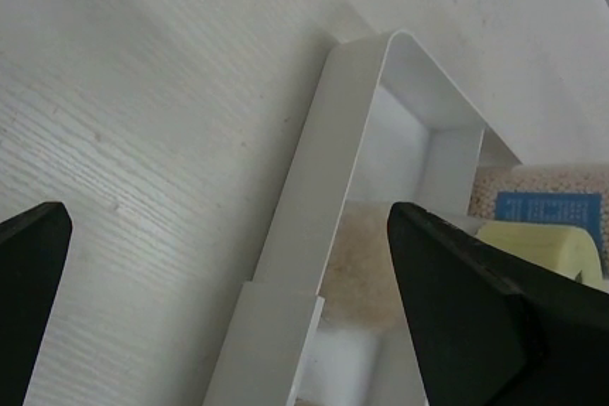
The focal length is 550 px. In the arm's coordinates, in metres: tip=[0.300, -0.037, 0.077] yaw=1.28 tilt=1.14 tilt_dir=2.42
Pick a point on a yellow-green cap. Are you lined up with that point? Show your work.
Yellow-green cap: pixel (537, 248)
Where the gripper would land if it went straight down: (108, 214)
Offset right in the image: about 0.110 m
Offset up in the image: about -0.013 m
Image right, in the arm's axes = (cos(yaw), sin(yaw)) = (cos(1.28), sin(1.28)) = (0.287, 0.958)
Image up, in the arm's axes = (-sin(yaw), cos(yaw)) = (-0.958, 0.287)
Move = offset right * image right + offset up * image up = 0.110 * (0.287, 0.958) + (-0.013) * (-0.958, 0.287) = (0.044, 0.102) m
Goal = tip + move = (0.300, -0.037) + (0.044, 0.102) = (0.344, 0.065) m
Distance to move = sqrt(0.044^2 + 0.102^2) = 0.111 m
Lined up (within 0.02 m)? 0.111 >= 0.02, so no
